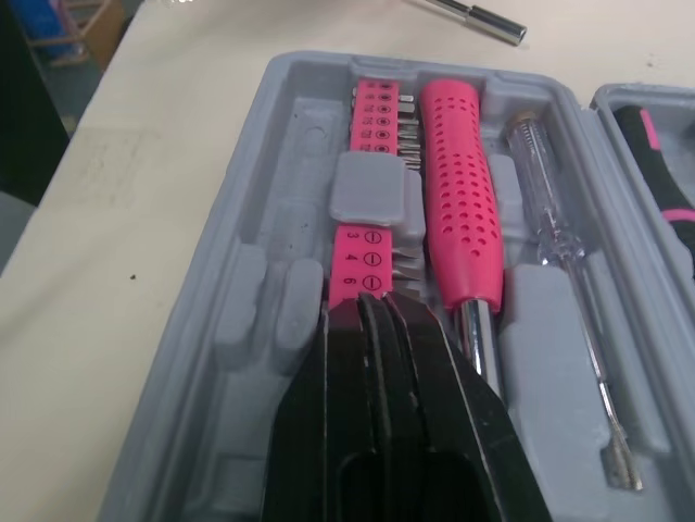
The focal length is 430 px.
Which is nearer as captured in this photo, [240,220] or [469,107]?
[240,220]

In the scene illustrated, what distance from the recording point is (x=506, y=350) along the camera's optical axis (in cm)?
10.5

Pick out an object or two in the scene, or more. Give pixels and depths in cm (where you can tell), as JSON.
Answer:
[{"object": "clear screwdriver", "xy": [553, 238]}, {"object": "pink-handled screwdriver", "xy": [462, 208], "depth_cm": 12.3}]

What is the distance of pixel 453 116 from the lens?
151 mm

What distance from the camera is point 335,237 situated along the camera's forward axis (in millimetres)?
125

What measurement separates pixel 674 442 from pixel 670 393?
0.034 feet

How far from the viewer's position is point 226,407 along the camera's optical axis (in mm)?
96

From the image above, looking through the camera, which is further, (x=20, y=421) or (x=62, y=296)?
(x=62, y=296)

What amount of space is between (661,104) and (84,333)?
221mm

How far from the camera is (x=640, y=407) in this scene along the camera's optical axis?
9.7 cm

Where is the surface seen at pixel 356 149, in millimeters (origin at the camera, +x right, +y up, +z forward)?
(2, 38, 143)

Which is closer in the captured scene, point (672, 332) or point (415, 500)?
point (415, 500)

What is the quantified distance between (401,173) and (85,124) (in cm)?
13.0

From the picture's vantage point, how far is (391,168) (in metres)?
0.134

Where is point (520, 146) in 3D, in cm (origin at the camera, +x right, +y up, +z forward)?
(6.3, 4.3, 15.7)

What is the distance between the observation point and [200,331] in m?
0.101

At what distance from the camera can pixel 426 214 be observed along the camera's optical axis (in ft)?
0.431

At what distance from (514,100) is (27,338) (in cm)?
17.9
